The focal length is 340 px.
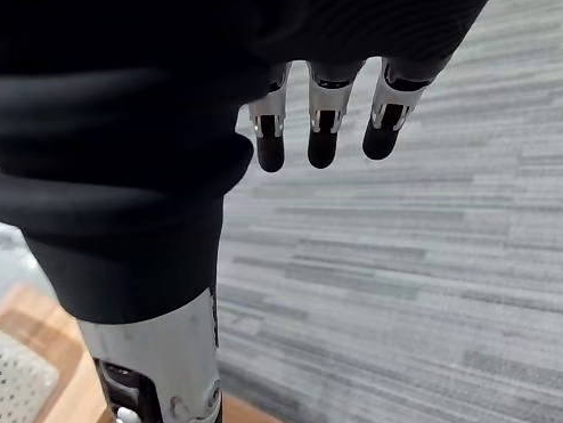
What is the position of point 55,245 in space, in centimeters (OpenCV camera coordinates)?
(-4.0, 0.6, 5.9)

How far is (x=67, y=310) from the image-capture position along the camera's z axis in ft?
0.233

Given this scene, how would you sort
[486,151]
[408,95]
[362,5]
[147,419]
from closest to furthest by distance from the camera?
1. [362,5]
2. [147,419]
3. [408,95]
4. [486,151]

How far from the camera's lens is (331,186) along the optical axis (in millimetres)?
1095

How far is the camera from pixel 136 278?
6.5 centimetres

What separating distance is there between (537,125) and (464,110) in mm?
214

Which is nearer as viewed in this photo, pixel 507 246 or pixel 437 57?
pixel 437 57

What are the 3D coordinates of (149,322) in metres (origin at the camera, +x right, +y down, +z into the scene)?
(-0.028, 0.024, 0.072)

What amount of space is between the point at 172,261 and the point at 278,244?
959 millimetres

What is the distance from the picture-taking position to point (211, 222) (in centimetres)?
7.1

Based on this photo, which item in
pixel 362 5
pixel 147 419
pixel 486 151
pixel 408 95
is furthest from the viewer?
pixel 486 151

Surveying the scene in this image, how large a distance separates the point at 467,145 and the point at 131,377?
3.387ft

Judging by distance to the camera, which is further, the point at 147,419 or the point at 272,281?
the point at 272,281

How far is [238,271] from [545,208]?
2.493ft

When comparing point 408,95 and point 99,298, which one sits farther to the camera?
point 408,95

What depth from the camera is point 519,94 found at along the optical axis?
976mm

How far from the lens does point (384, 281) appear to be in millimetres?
772

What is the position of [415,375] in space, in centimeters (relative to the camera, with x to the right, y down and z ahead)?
(24.3, 29.8, 60.9)

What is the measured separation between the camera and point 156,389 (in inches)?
3.18

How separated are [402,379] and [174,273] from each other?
666mm

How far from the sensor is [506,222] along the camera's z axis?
0.731 m

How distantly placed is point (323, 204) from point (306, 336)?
0.424 m

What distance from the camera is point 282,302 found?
86.5cm
